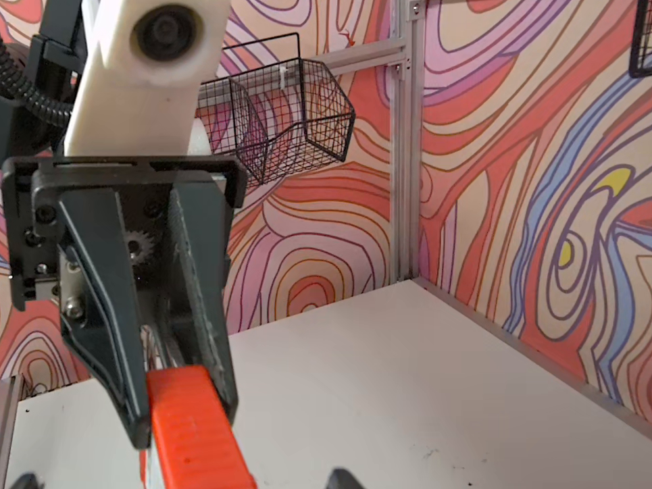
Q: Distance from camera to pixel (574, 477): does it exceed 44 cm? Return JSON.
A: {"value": true}
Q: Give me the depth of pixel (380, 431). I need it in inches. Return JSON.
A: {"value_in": 23.8}
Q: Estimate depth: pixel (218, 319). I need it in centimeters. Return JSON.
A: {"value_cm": 13.9}
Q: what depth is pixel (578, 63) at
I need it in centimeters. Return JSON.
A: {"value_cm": 63.3}
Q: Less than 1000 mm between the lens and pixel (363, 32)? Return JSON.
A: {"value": true}
